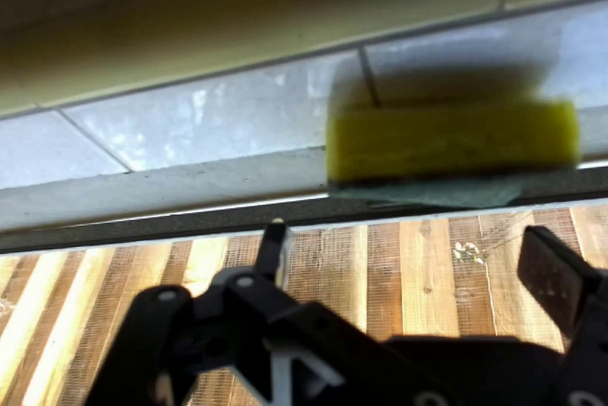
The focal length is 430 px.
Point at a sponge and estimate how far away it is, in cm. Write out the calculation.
Pixel: (451, 155)
Opposite edges: (327, 160), (579, 150)
Size in the image = sqrt((579 - 327)^2 + (160 - 150)^2) = 252 px
Real size: about 7.8 cm
Distance = focal length * real size / size in the image = 430 * 7.8 / 252 = 13.3 cm
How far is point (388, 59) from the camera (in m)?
0.123
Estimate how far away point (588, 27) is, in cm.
11.0
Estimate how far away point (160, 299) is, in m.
0.105
